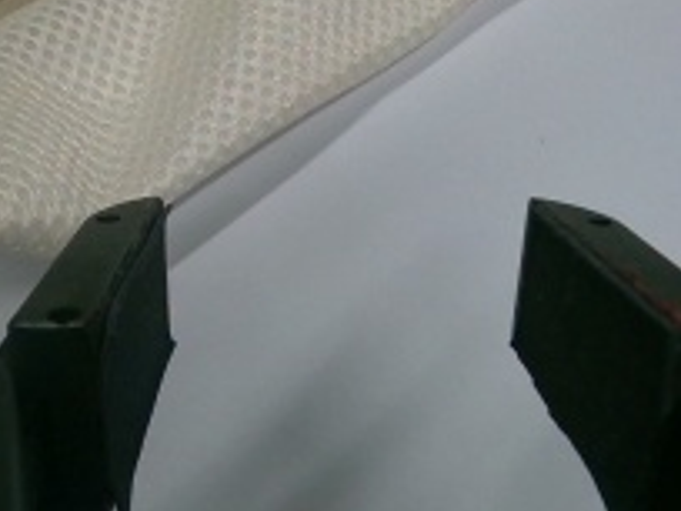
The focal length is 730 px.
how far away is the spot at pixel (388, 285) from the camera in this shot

6.2 inches.

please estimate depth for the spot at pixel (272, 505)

5.3 inches.

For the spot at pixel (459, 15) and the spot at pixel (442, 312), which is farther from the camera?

The spot at pixel (459, 15).

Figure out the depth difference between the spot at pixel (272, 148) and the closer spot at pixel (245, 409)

1.0 inches.

